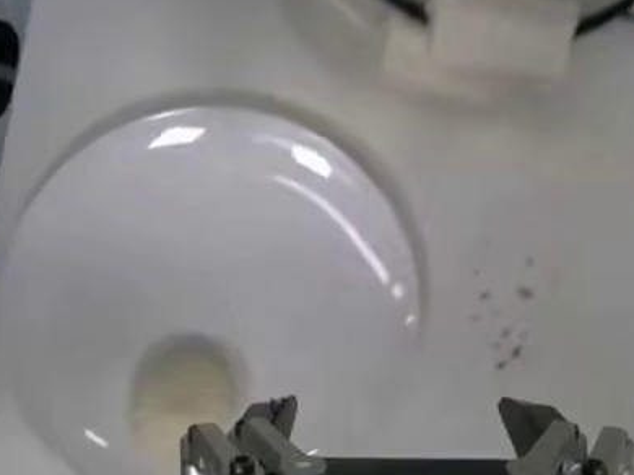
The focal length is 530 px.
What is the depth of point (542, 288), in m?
0.50
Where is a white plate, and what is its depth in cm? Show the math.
Pixel: (212, 233)
Edges: (8, 368), (403, 231)
Span in pixels = sqrt((403 - 8)^2 + (368 - 231)^2) = 418 px
Physical span: about 32.2 cm
Distance = focal length * physical span / span in pixels = 530 * 32.2 / 418 = 40.8 cm
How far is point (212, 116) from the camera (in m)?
0.42
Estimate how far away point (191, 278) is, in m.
0.43
